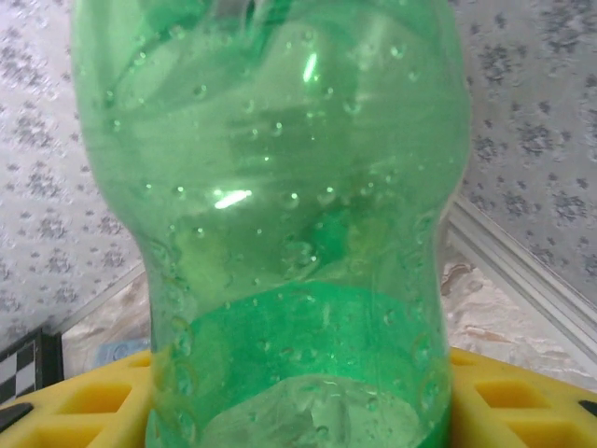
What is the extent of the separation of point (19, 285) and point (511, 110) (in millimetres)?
780

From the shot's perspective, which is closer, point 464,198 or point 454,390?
point 454,390

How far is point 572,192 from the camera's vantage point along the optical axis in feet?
1.21

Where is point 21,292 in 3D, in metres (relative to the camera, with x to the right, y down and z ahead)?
(-0.492, 0.121, 0.638)

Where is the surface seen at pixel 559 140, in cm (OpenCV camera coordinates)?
(24.4, -7.9, 33.9)

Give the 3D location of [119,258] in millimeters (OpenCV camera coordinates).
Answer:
(-346, 65, 698)

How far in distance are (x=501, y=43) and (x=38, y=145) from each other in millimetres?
566

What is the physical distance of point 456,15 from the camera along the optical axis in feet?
1.13

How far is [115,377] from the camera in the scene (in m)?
0.07

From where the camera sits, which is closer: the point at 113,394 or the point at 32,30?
the point at 113,394

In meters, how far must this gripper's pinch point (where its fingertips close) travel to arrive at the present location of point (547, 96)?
0.34

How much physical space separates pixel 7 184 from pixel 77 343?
0.32 meters

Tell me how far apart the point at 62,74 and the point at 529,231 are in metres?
0.64

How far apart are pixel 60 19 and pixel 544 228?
63.2cm

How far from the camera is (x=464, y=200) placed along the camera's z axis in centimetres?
57.1

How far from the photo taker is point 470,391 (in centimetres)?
6.8

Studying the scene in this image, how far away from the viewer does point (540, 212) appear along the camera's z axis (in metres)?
0.44

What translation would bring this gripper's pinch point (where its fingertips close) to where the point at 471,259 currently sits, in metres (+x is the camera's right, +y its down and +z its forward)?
(0.233, 0.013, 0.400)

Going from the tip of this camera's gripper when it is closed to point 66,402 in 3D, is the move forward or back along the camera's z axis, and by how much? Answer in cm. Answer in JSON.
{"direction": "back", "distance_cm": 2.5}

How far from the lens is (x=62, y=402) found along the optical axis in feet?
0.22

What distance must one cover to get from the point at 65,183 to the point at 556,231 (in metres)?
0.68

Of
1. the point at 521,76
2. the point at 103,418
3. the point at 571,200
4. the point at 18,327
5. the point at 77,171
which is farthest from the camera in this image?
the point at 18,327

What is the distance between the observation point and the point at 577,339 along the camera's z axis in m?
0.42

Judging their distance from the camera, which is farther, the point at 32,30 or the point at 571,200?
the point at 32,30

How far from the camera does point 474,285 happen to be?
0.48m

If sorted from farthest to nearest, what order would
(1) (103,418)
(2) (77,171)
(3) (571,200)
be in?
(2) (77,171) → (3) (571,200) → (1) (103,418)

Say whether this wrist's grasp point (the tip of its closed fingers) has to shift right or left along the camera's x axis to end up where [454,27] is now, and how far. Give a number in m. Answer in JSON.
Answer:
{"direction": "right", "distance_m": 0.152}
